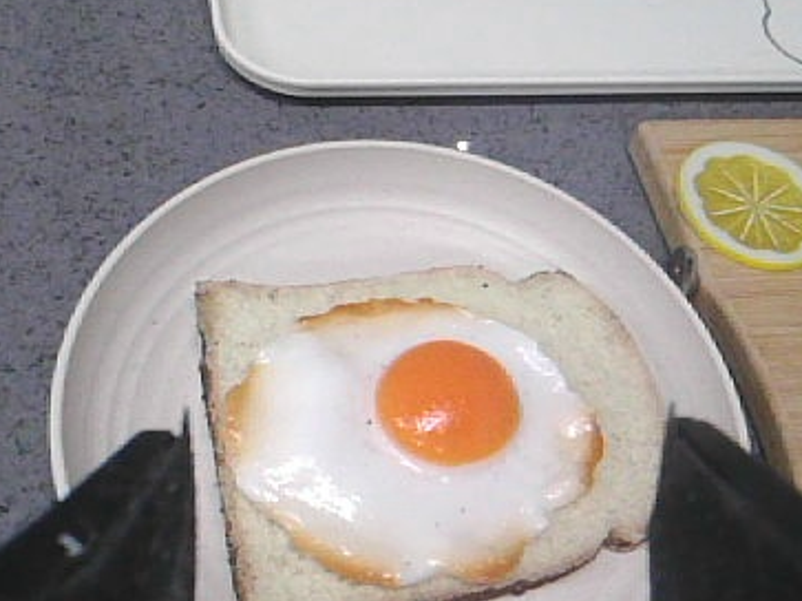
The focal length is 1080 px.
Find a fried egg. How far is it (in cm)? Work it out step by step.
Pixel: (409, 434)
Opposite edges: (291, 332), (527, 543)
Apparent size = sqrt((527 - 291)^2 + (543 - 332)^2) = 317 px
Real size ≈ 8.8 cm
Depth = focal length * real size / apparent size = 1080 * 8.8 / 317 = 30.0 cm
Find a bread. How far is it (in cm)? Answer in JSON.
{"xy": [292, 599], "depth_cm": 27.5}
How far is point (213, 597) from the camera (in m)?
0.282
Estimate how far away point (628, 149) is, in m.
0.428
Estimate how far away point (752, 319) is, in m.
0.364
